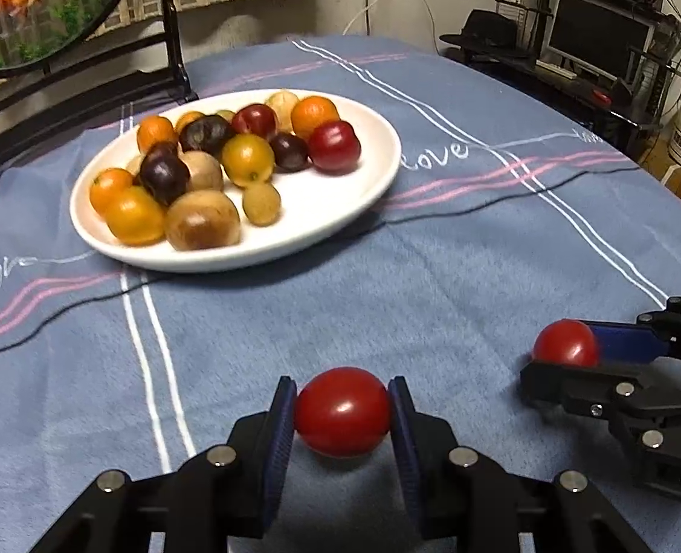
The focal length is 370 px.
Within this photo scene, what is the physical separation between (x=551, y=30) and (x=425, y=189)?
147.3 centimetres

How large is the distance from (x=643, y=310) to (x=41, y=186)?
537 mm

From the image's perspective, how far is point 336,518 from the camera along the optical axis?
4.84 inches

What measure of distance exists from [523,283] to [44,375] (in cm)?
28.9

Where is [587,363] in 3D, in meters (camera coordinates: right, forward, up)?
(0.101, 0.125, -0.035)

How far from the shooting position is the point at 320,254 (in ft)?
0.718

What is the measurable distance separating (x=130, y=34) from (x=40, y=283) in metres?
0.962

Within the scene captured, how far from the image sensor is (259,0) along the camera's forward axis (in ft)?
2.819

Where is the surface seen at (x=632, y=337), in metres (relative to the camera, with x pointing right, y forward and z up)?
(0.130, 0.125, -0.025)

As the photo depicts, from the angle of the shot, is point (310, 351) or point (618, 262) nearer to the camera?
point (310, 351)

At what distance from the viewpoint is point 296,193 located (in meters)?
0.258

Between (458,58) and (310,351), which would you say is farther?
(458,58)

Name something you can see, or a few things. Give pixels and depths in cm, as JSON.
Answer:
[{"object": "tablecloth", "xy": [400, 284], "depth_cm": 20.6}, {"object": "plate", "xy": [340, 216], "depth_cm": 19.5}]

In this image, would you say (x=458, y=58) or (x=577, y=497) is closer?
(x=577, y=497)

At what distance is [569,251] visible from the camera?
9.00 inches

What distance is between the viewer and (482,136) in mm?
329

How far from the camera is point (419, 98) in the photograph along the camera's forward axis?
1.271ft

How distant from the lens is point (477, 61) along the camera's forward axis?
110.3cm
